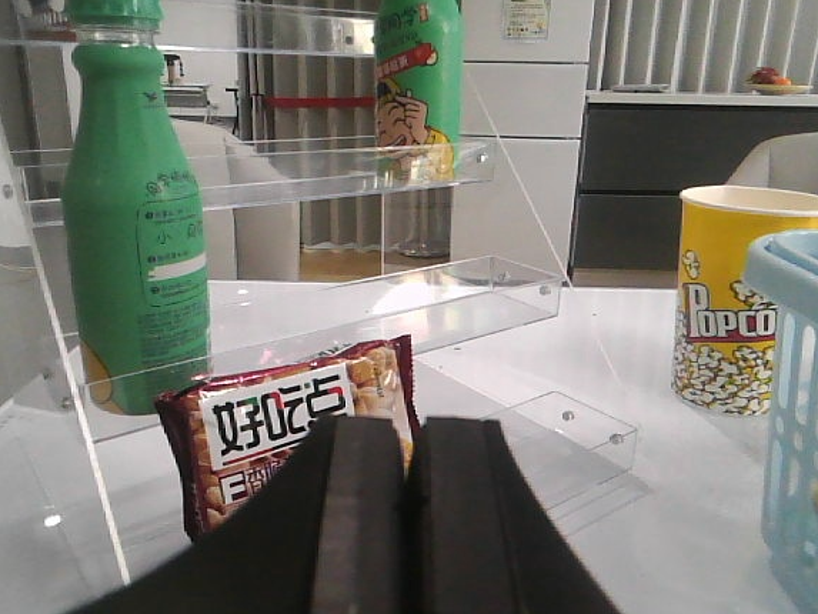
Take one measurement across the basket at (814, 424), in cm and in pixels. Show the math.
Real span ≈ 20.6 cm
Edges: (804, 232), (804, 613)
Apparent span = 613 - 232 = 381 px
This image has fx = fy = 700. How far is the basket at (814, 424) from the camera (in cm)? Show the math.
Distance from the camera = focal length * real span / apparent span = 700 * 20.6 / 381 = 37.8 cm
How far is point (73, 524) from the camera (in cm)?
44.2
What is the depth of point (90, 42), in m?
0.319
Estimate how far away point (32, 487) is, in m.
0.481
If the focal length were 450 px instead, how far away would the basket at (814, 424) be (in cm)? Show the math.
Distance from the camera = focal length * real span / apparent span = 450 * 20.6 / 381 = 24.3 cm
